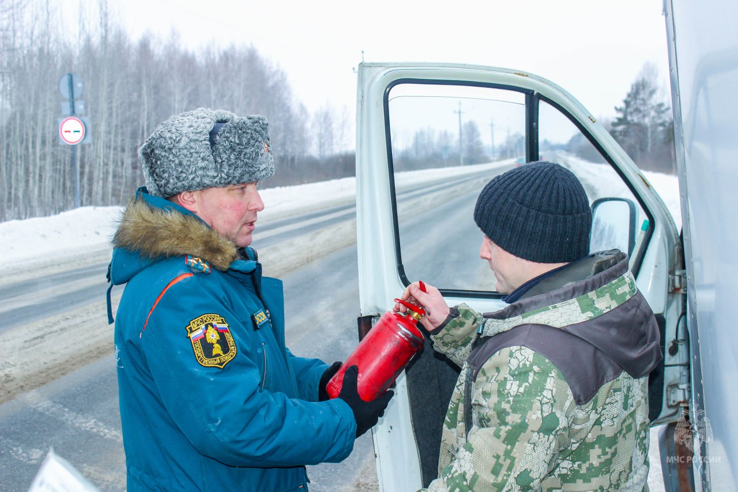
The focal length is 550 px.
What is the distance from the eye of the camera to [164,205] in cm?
168

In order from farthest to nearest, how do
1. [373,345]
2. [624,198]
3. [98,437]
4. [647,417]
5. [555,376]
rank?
[98,437], [624,198], [373,345], [647,417], [555,376]

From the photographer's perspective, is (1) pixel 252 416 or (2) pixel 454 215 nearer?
(1) pixel 252 416

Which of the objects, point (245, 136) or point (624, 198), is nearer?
point (245, 136)

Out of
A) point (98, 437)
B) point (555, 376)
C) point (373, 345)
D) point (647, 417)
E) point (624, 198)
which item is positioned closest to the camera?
point (555, 376)

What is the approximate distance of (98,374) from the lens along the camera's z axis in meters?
5.02

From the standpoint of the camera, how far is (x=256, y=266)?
1.78 m

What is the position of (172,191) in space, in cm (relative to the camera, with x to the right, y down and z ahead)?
(-62, -17, 173)

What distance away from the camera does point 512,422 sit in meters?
1.27

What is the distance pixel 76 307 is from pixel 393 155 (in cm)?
626

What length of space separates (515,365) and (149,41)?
40.5 m

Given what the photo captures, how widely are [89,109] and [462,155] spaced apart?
35.7m

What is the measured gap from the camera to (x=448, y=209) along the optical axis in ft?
8.89

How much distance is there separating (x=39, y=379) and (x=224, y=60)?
38.2 m

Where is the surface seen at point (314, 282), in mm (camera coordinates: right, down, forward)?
(-816, 553, 8258)

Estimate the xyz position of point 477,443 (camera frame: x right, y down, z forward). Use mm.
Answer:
(256, 466, 1304)

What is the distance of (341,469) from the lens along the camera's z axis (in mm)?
3670

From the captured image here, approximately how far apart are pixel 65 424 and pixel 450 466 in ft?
12.5

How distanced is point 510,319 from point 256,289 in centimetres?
85

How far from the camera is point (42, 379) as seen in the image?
4875 millimetres

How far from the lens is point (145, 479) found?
5.29 feet

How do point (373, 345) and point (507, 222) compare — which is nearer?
point (507, 222)

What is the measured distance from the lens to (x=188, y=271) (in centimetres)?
157
